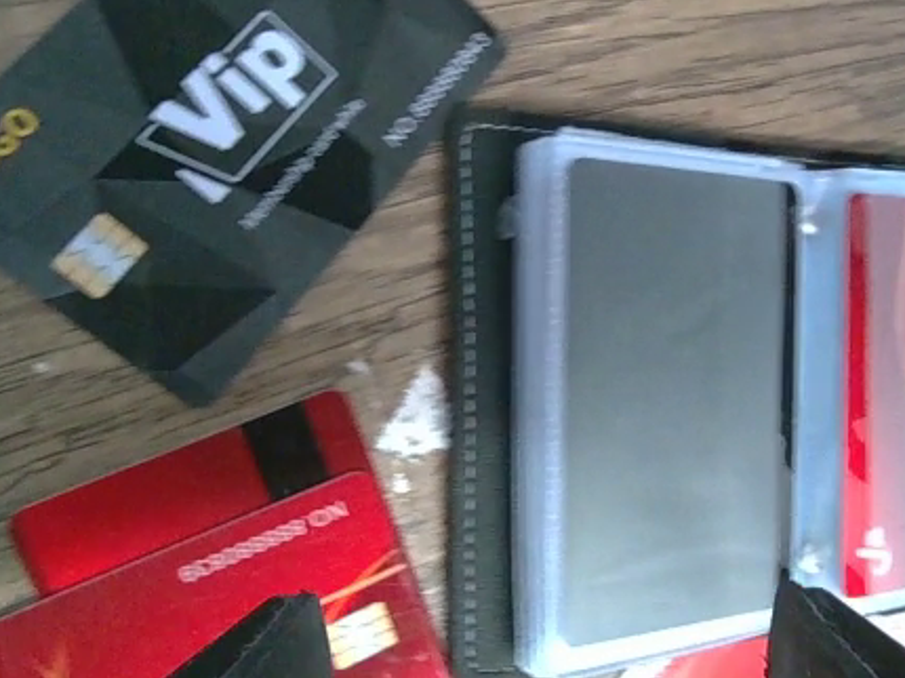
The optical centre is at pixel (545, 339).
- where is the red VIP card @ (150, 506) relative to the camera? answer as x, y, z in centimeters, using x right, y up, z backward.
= (-6.2, -2.6, -13.0)
